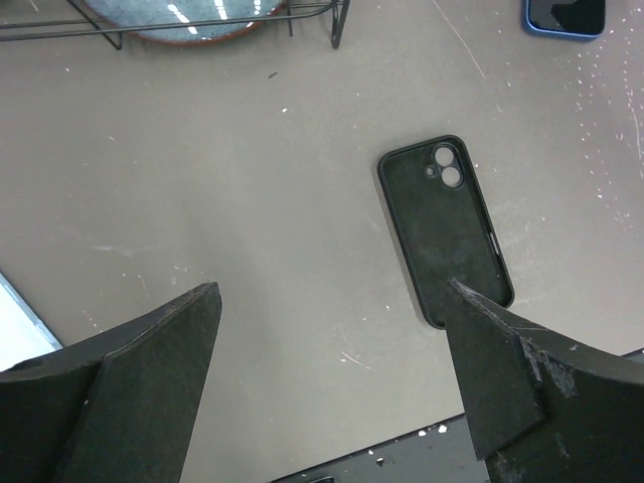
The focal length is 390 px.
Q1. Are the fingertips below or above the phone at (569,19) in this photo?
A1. Below

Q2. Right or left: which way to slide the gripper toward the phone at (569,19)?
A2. Right

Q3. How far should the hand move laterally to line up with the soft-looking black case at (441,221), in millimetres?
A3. Right: 92 mm

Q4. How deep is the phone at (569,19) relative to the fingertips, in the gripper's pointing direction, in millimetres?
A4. Approx. 284 mm

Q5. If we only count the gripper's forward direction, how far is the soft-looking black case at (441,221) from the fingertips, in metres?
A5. Approx. 0.143 m

